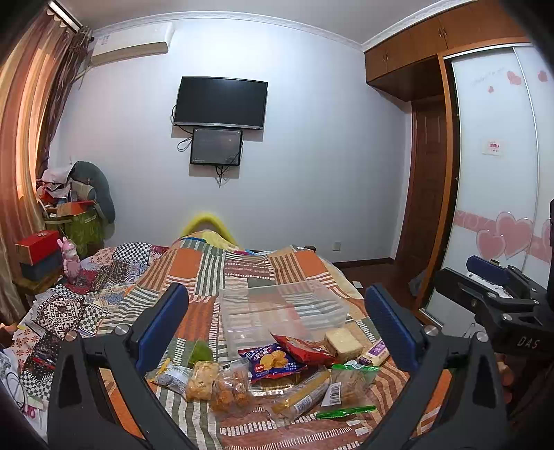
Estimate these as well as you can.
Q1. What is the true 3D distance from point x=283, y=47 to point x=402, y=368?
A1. 2.22 meters.

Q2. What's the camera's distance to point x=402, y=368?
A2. 0.06 meters.

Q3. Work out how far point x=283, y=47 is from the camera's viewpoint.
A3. 1.48 meters.

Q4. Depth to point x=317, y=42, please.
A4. 1.53 meters.

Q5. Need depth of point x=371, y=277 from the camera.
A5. 2.01 meters.

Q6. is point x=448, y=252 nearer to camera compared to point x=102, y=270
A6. No.

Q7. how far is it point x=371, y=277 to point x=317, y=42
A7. 2.49 meters.

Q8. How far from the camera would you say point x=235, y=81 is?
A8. 1.42 meters.

